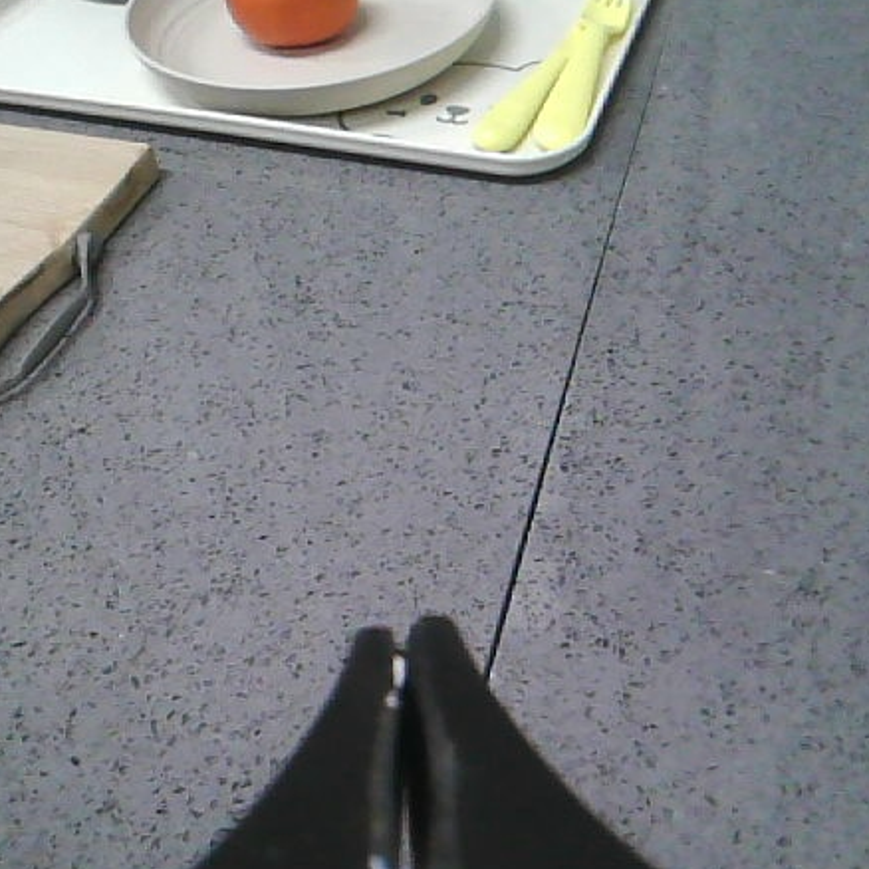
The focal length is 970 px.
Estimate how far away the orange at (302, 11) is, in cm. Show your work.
Physical span ≈ 6.6 cm
Edges: (231, 11), (356, 11)
Span in pixels = 356 - 231 = 125 px
Distance from the camera = focal length * physical span / span in pixels = 970 * 6.6 / 125 = 51.2 cm
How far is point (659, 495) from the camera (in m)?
0.321
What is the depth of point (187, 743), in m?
0.274
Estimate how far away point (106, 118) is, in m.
0.510
